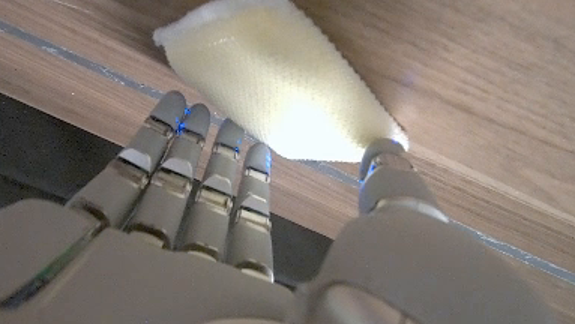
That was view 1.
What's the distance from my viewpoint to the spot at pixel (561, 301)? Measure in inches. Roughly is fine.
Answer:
15 inches
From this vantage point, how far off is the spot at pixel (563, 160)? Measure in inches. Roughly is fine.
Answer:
6 inches
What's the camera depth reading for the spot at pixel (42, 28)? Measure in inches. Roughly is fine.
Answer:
8 inches
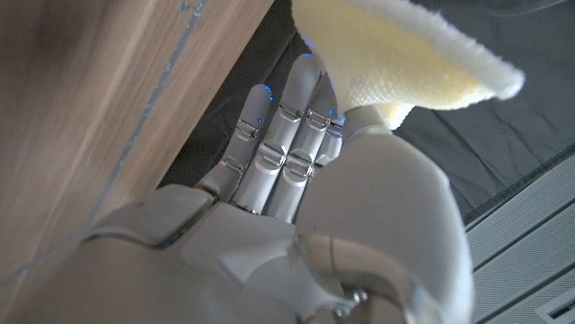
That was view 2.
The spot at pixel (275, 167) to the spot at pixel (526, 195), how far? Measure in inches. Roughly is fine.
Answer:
39 inches
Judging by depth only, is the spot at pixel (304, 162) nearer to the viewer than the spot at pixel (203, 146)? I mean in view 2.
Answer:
Yes
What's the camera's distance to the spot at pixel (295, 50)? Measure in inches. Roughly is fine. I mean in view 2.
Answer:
19 inches
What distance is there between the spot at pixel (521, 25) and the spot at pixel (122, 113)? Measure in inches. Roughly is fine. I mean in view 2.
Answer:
32 inches
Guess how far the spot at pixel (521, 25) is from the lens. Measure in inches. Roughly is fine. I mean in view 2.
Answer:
18 inches
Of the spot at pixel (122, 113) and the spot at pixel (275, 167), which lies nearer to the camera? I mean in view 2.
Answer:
The spot at pixel (275, 167)
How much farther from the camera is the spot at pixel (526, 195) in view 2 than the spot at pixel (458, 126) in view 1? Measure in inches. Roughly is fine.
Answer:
20 inches
